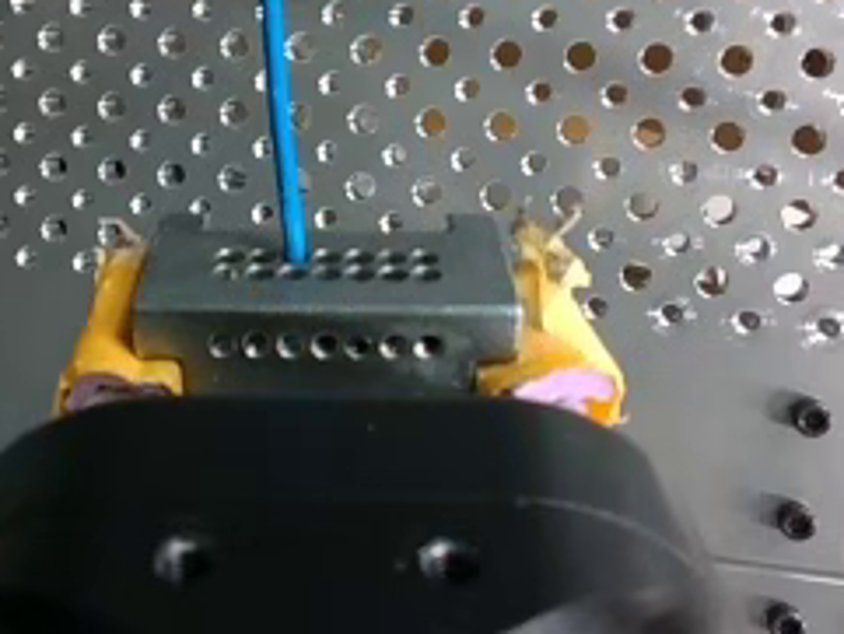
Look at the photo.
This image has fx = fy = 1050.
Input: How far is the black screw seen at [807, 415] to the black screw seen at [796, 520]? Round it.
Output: Approx. 3 centimeters.
